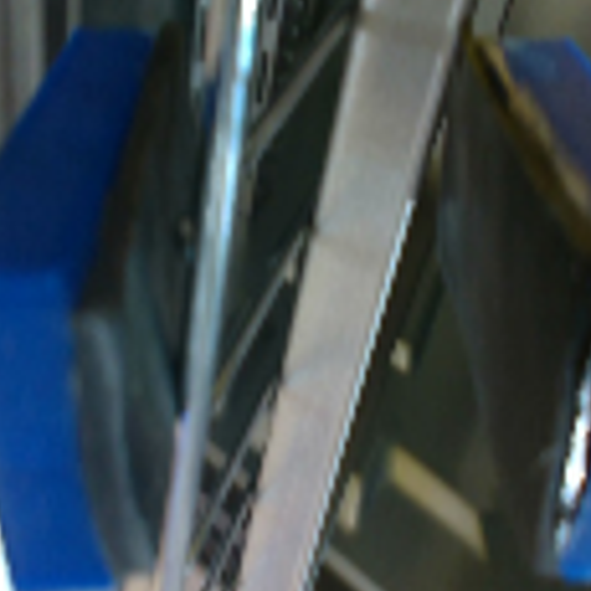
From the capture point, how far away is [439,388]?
0.235m

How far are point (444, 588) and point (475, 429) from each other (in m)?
0.051

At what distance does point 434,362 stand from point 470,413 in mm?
19

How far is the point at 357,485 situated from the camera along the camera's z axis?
204mm

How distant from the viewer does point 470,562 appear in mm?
200

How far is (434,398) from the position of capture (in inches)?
9.11

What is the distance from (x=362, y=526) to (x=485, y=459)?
2.11 inches

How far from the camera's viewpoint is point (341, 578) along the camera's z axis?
188mm

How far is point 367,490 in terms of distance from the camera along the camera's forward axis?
204 millimetres

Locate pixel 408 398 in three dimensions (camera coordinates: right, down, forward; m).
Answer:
(0.041, 0.028, 0.228)

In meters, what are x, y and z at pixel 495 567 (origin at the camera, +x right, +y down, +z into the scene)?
(0.063, 0.064, 0.201)

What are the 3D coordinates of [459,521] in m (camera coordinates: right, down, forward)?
(0.053, 0.055, 0.207)

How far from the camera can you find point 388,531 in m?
0.198

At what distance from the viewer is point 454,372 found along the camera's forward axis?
0.241 m

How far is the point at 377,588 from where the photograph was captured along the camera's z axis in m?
0.188
